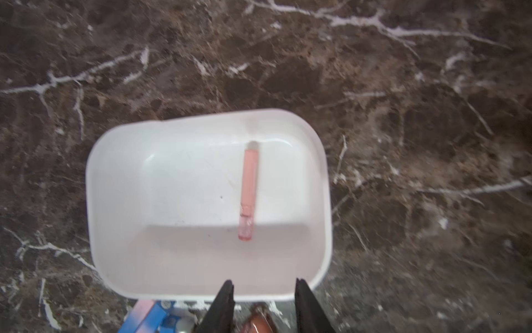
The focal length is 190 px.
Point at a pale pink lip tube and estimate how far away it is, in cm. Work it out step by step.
Position in the image: (248, 197)
Opposite edges: (244, 240), (252, 149)
Span in the image = √((252 - 244)² + (240 - 149)²) = 91 px
Real span ≈ 10.8 cm
Depth = focal length × real span / span in the image = 190 × 10.8 / 91 = 22.5 cm
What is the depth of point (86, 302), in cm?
27.2
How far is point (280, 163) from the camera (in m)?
0.231
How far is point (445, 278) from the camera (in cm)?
21.5
